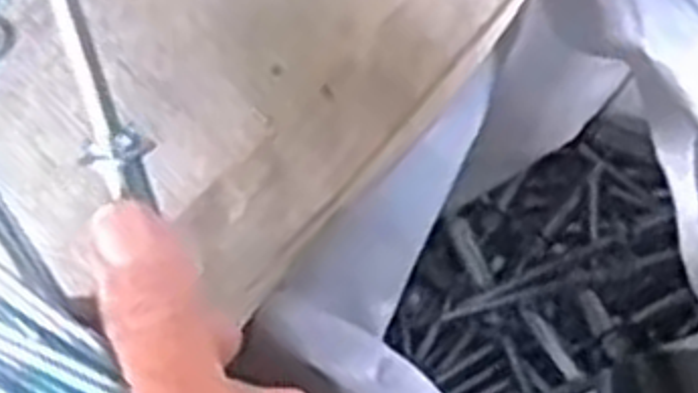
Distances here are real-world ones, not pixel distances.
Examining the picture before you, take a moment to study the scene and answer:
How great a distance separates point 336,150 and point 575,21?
141 millimetres

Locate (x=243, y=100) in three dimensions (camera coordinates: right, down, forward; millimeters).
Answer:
(-30, -27, 404)

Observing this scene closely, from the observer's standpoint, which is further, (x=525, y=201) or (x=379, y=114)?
(x=525, y=201)

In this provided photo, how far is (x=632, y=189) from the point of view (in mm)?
647

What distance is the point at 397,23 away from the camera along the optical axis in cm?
40.9

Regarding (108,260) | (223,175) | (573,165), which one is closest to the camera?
(108,260)

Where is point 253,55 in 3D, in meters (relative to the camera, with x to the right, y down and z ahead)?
(-0.027, -0.040, 0.406)

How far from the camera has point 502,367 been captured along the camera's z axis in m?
0.631

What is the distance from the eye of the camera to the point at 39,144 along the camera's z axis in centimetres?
40.6

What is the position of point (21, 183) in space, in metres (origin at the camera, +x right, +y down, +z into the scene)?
(-0.092, -0.004, 0.403)

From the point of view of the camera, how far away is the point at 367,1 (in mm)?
407

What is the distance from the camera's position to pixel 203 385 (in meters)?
0.311

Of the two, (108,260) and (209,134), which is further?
(209,134)

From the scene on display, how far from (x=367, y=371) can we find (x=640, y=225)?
0.189 m

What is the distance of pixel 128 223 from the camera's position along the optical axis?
0.328 m

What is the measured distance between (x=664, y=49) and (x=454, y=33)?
0.109m

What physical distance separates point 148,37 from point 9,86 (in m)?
0.042

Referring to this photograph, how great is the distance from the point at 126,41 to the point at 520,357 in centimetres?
27.5

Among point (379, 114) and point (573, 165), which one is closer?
point (379, 114)

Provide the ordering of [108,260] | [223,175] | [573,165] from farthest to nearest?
[573,165] → [223,175] → [108,260]

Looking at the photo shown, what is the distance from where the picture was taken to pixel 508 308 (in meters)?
0.617

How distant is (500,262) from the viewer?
661 mm

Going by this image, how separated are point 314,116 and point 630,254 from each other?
0.261m
